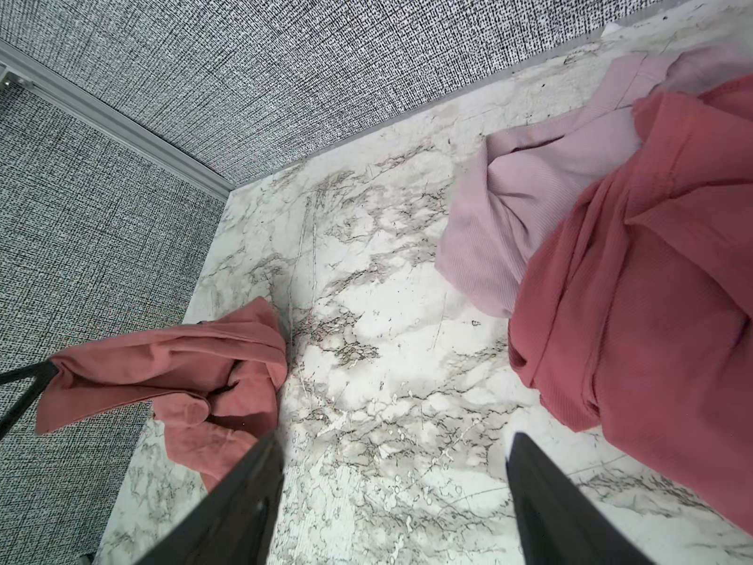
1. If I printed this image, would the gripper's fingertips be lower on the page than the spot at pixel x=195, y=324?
yes
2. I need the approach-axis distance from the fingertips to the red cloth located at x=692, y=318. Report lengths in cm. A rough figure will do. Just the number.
7
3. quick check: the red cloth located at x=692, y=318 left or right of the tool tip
right
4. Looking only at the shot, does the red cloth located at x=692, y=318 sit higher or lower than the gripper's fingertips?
higher
